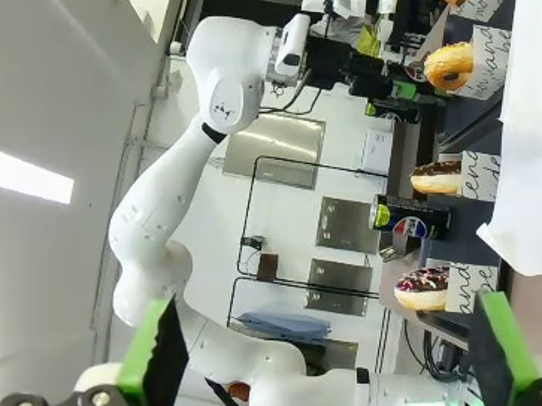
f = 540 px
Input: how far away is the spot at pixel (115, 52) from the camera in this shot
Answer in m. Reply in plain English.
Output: About 3.78 m.
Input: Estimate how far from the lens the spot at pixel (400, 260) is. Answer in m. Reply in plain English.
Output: It's about 1.02 m away.
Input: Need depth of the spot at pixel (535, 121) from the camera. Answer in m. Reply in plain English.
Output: Its depth is about 0.42 m.
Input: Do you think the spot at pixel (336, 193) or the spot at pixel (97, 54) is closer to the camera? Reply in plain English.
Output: The spot at pixel (97, 54) is closer.
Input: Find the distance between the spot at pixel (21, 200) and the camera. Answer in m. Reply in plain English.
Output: 3.04 m.
